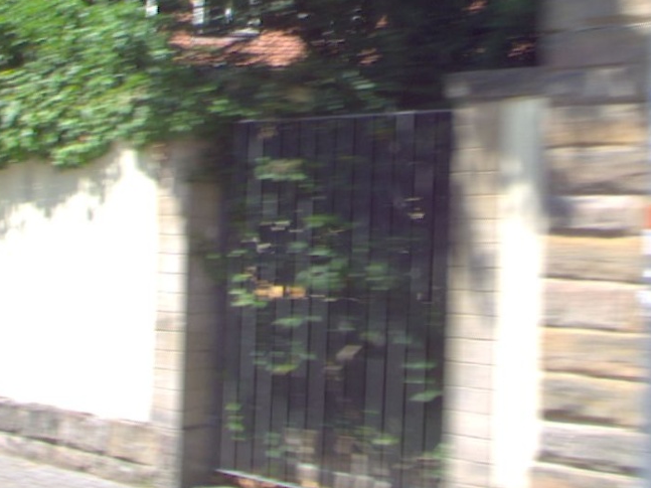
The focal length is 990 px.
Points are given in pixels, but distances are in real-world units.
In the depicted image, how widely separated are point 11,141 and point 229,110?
164cm

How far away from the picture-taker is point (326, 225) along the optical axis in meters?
5.58

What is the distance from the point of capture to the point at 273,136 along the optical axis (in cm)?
599

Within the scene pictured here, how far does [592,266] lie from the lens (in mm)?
4408

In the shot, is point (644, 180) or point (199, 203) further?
point (199, 203)

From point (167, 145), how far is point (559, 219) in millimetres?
2536

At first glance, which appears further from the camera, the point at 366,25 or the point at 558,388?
the point at 366,25

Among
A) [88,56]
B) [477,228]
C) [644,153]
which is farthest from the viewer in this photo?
[88,56]

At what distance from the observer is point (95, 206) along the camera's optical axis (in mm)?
6361

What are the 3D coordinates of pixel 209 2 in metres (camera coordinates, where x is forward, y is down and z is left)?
(5.70, -1.35, 0.67)

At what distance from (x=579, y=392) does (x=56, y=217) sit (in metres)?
3.74

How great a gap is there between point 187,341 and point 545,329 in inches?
91.8

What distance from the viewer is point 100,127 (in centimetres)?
618

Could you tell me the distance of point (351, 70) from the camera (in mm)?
5840

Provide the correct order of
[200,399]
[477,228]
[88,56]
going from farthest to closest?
[88,56] > [200,399] > [477,228]

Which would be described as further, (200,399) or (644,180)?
(200,399)

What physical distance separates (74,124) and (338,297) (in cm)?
208

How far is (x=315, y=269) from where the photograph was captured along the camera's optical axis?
5710 millimetres

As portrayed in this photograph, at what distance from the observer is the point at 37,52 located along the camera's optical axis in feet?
21.6

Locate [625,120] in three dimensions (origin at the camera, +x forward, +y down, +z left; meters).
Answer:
(4.32, -0.52, -1.31)

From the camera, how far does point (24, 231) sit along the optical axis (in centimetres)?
678

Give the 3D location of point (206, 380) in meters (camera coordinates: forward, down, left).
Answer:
(6.07, 0.81, 0.73)

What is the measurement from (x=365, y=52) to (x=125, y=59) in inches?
61.0
